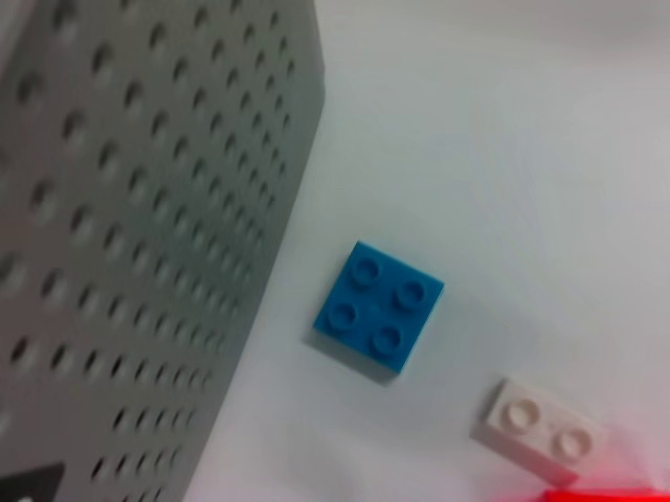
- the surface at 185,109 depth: 4.6 inches
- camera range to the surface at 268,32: 5.7 inches
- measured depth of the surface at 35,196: 3.3 inches
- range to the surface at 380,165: 8.6 inches
